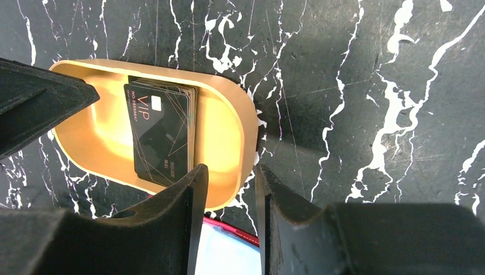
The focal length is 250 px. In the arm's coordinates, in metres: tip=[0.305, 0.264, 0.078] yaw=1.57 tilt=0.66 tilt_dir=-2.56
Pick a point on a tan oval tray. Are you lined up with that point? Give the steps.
Tan oval tray: pixel (93, 134)
Going straight down, the gripper lands at: (245, 154)
Error right in the picture ≈ -0.177 m
Error up in the picture ≈ -0.013 m, ignoring height (the point only appears above the landing spot because of the viewpoint)
Picture right, in the arm's axes = (cos(yaw), sin(yaw)) = (cos(1.57), sin(1.57)) = (0.001, 1.000)
Picture up, in the arm's axes = (-sin(yaw), cos(yaw)) = (-1.000, 0.001)
Move = error right × picture right + error up × picture up = -0.177 × (0.001, 1.000) + (-0.013) × (-1.000, 0.001) = (0.013, -0.177) m
Goal = tip + move = (0.305, 0.264) + (0.013, -0.177) = (0.318, 0.087) m
Distance to move = √(0.013² + (-0.177)²) = 0.177 m
Lined up (within 0.02 m)? 0.177 ≥ 0.02, so no
